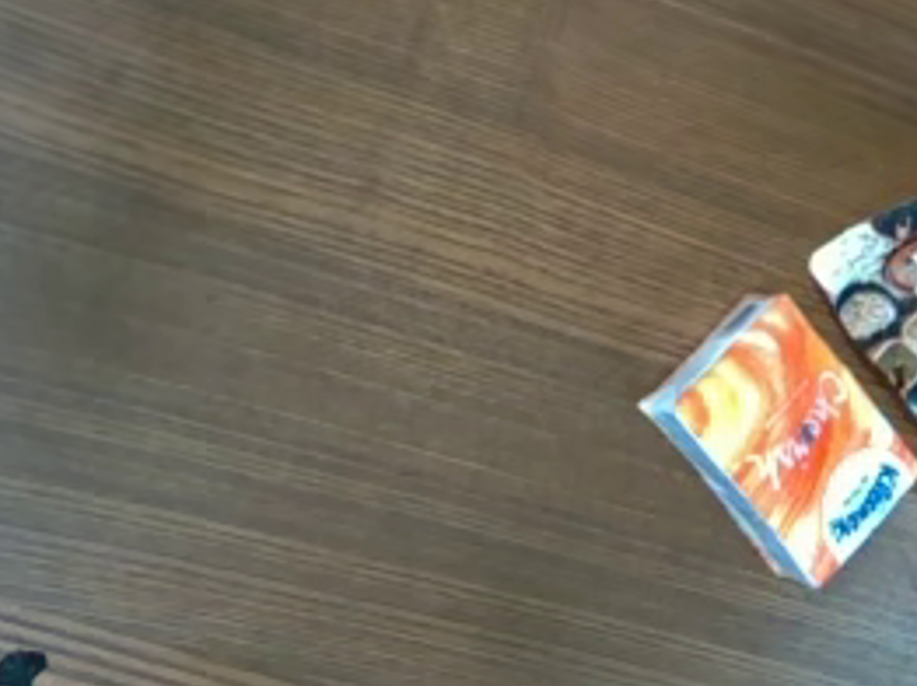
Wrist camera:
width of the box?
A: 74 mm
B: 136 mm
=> A
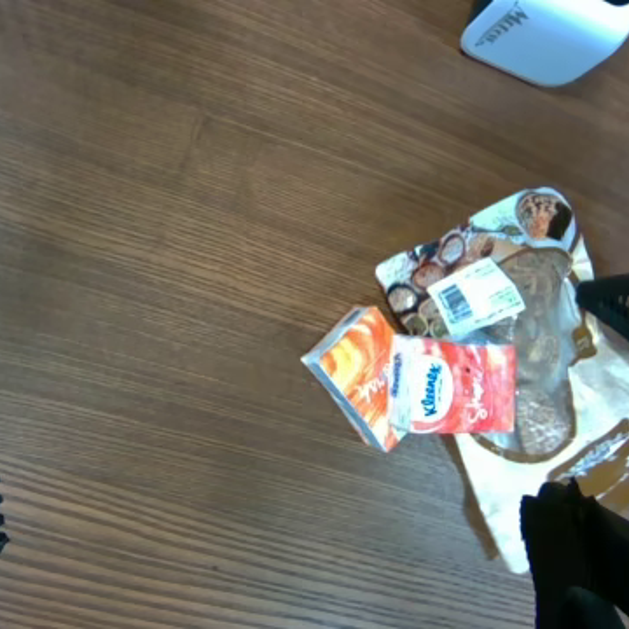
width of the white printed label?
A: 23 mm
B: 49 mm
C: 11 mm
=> B
